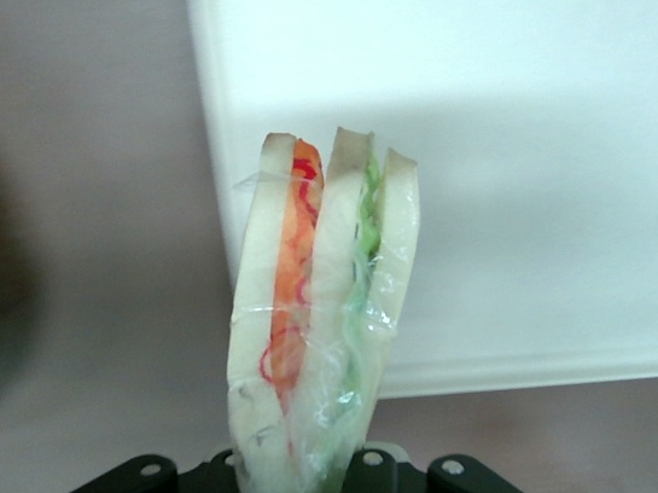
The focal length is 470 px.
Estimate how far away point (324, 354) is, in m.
0.121
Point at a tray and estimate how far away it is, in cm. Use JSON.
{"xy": [469, 120], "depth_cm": 25.7}
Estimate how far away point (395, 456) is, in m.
0.118
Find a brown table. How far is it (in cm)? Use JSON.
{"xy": [83, 216], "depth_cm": 26.2}
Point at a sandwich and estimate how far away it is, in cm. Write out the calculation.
Location: (318, 338)
Opposite edges: (231, 328), (386, 356)
Size in pixels = sqrt((386 - 231)^2 + (356 - 328)^2) = 158 px
Physical size ≈ 4.2 cm
Distance = focal length * physical size / size in pixels = 470 * 4.2 / 158 = 12.5 cm
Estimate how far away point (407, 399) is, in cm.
33.4
